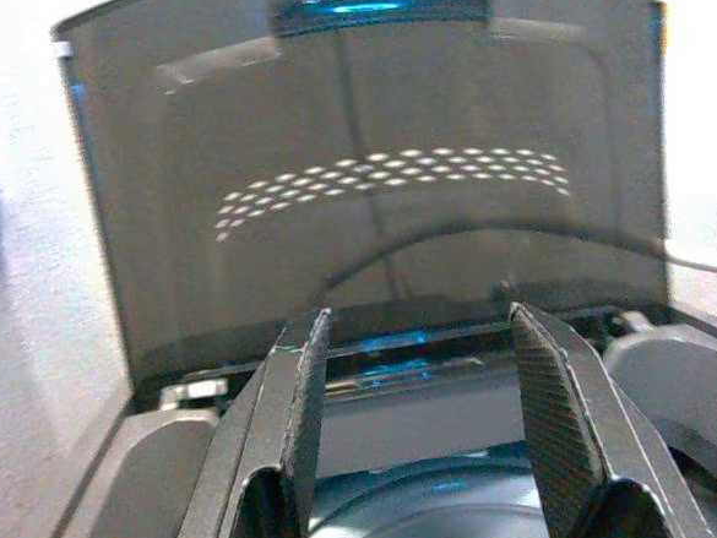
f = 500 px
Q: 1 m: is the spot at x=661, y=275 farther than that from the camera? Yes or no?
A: No.
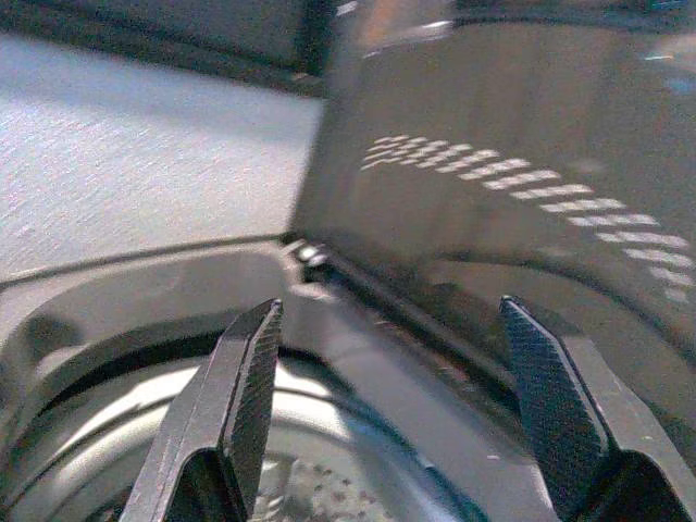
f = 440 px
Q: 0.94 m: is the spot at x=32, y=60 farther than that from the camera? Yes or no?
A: No.
